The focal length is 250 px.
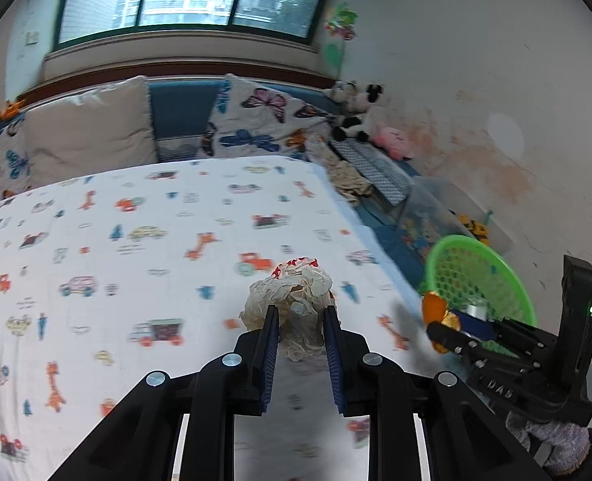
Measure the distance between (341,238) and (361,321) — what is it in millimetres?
137

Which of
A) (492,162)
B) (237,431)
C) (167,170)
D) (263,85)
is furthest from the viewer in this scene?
(263,85)

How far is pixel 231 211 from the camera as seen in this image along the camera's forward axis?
351mm

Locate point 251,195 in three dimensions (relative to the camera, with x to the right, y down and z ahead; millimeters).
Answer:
(-71, -71, 390)

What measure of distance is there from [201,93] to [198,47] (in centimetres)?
74.6

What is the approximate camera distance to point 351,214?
1.381 feet

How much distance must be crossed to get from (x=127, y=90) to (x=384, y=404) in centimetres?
111.2

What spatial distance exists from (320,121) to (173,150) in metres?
0.70

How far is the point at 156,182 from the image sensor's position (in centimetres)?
36.1

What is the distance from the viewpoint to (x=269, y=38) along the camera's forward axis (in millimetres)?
1369

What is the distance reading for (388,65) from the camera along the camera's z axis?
106.9 centimetres

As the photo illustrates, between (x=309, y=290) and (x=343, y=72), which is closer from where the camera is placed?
(x=309, y=290)

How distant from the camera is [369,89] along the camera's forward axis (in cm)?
105.7

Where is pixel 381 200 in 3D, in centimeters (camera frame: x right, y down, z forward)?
(37.0, -17.5, 104.5)

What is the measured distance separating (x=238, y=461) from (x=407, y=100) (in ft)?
4.62

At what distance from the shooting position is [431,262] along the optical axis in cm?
33.2

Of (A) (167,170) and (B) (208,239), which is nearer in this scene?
(B) (208,239)

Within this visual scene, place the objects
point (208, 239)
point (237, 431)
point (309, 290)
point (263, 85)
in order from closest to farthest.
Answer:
1. point (309, 290)
2. point (237, 431)
3. point (208, 239)
4. point (263, 85)

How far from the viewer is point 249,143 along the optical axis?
993mm

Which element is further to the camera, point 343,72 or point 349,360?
point 343,72

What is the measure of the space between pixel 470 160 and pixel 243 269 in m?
1.04

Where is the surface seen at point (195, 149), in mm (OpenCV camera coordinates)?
(-446, -408, 1010)

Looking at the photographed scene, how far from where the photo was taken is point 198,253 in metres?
0.28
